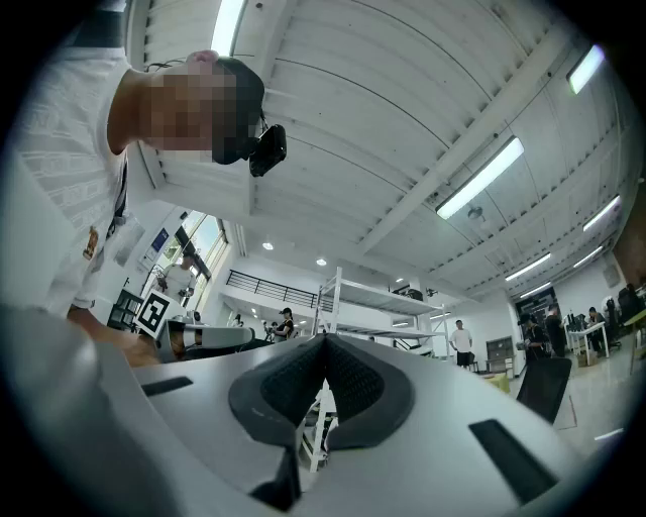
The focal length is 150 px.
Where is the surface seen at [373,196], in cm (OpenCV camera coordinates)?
(63.6, -84.5, 189.4)

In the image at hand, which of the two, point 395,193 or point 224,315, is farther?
point 224,315

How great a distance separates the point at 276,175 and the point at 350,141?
103.0 cm

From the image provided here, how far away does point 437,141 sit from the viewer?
114.1 cm

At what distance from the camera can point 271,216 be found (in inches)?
90.83

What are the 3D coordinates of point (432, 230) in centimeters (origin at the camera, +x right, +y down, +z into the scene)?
(174.1, -47.7, 218.2)

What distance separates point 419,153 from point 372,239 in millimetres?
1376

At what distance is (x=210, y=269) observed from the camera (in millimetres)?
5428

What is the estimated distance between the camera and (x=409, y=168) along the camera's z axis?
1476 millimetres

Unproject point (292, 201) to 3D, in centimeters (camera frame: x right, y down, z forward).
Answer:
(-50.6, -87.1, 216.1)

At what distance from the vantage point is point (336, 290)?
156.9 centimetres

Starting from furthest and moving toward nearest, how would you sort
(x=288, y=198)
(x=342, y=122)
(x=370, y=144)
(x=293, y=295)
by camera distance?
1. (x=293, y=295)
2. (x=288, y=198)
3. (x=370, y=144)
4. (x=342, y=122)

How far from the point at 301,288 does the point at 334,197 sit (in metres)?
6.528

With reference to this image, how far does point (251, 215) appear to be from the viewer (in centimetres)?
219.1

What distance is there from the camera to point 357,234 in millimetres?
2570

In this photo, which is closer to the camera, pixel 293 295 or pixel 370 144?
pixel 370 144

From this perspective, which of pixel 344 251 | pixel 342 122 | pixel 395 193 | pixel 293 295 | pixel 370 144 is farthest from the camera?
pixel 293 295

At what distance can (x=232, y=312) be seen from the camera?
774.8cm

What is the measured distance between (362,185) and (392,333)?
77.67 inches

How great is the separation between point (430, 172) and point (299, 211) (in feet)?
6.123

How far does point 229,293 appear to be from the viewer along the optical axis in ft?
21.386

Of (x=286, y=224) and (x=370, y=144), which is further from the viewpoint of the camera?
(x=286, y=224)

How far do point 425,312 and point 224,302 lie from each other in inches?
342.63
